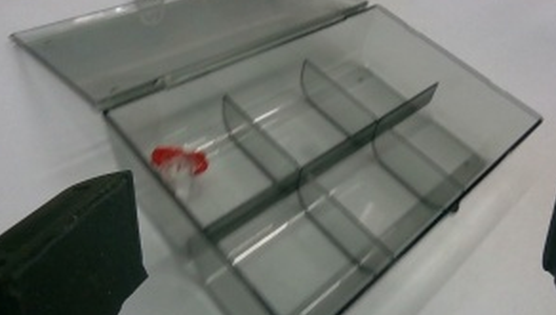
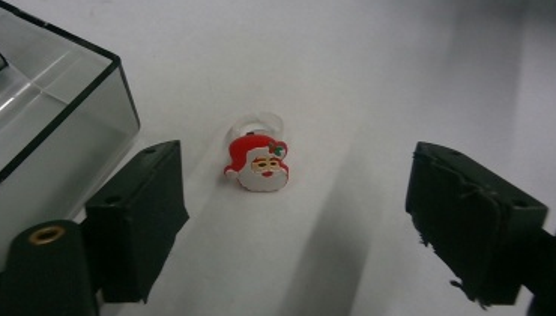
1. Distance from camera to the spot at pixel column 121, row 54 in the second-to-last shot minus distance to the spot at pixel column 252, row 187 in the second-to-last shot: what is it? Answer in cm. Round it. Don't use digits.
five centimetres
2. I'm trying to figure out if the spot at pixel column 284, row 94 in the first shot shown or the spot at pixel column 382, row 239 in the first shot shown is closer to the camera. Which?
the spot at pixel column 382, row 239 in the first shot shown
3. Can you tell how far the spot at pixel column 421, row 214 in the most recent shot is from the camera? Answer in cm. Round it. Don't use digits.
nine centimetres
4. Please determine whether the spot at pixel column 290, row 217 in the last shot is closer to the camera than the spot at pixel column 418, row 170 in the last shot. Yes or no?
no
